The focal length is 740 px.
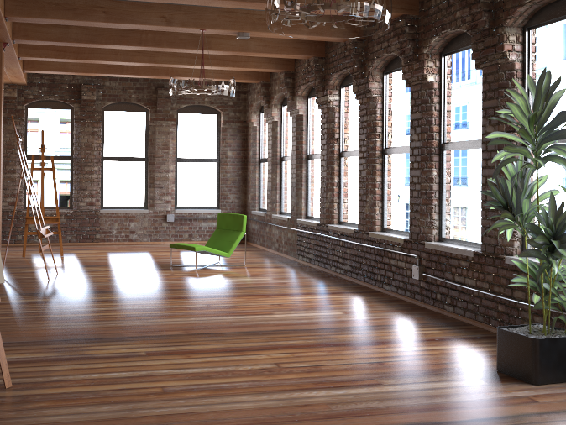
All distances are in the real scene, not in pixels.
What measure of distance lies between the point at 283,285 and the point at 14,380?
4808 millimetres

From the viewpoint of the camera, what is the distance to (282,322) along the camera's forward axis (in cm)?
704

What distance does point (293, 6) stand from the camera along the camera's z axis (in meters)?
4.39

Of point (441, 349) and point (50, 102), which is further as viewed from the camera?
point (50, 102)

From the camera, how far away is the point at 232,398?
4603mm

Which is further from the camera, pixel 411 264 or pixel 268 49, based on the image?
pixel 268 49

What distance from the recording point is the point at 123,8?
8466mm

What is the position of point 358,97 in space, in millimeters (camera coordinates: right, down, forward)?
(991, -1497, 9663)

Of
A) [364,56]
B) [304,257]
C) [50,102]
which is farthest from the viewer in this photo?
[50,102]

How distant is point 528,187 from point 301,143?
6829mm

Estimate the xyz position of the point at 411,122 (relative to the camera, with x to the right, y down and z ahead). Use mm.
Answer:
(1420, -1004, 8257)

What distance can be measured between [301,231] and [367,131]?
288 cm

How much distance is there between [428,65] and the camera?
7.89 metres

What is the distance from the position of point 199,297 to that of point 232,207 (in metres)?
7.13

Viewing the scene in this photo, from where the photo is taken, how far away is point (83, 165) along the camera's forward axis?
14.5 metres

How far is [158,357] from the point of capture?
5599mm

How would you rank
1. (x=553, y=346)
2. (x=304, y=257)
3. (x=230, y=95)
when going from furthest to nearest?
(x=304, y=257), (x=230, y=95), (x=553, y=346)

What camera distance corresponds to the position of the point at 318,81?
10766 mm

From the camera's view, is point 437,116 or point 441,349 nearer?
point 441,349

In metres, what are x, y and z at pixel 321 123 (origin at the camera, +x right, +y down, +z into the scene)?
(0.57, -1.33, 11.10)

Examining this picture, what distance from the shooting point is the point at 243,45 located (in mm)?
10401

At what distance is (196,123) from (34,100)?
3.24 metres

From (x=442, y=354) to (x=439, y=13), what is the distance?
3.55 metres
